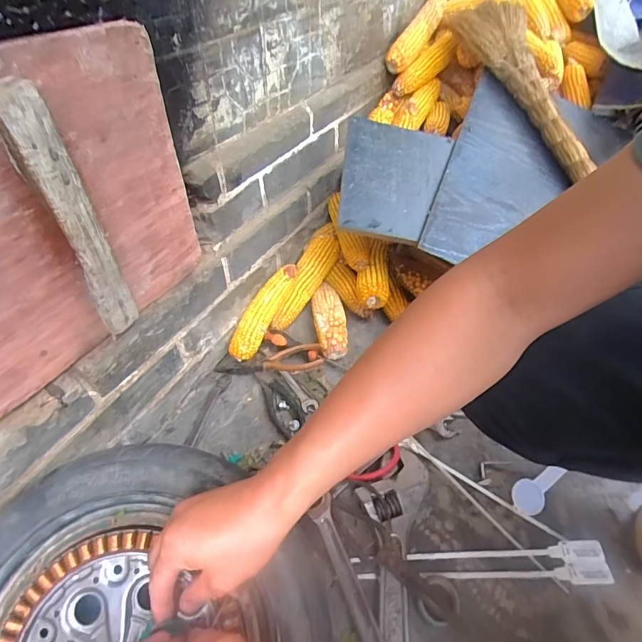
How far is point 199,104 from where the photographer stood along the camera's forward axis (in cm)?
51.9

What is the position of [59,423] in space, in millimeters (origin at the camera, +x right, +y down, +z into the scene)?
(-293, 114, 463)

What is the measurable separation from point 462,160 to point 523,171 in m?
0.113

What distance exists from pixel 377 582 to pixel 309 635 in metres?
0.155

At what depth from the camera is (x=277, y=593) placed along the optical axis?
368 mm

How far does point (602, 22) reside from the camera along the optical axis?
92.7 cm

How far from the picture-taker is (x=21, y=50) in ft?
1.062

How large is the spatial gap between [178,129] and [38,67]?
18.0 cm

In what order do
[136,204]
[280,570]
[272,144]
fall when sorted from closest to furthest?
[280,570] → [136,204] → [272,144]

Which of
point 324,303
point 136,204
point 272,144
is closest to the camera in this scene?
point 136,204

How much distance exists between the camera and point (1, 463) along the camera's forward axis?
0.417 meters

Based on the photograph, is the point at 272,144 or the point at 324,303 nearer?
the point at 272,144

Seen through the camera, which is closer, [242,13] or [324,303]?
[242,13]

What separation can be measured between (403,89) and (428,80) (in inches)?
2.75

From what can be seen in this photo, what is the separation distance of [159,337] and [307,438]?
31.7 cm

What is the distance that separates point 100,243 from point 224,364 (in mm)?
327

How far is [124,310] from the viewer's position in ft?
1.600

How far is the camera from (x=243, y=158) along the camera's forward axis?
601 millimetres

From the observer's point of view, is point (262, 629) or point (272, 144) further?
point (272, 144)

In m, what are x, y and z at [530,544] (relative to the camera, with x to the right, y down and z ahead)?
(0.255, 0.272, 0.504)

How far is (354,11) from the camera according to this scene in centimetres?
72.4

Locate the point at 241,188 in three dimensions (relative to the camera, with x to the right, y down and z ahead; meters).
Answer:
(-0.118, -0.197, 0.616)

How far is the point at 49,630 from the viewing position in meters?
0.355
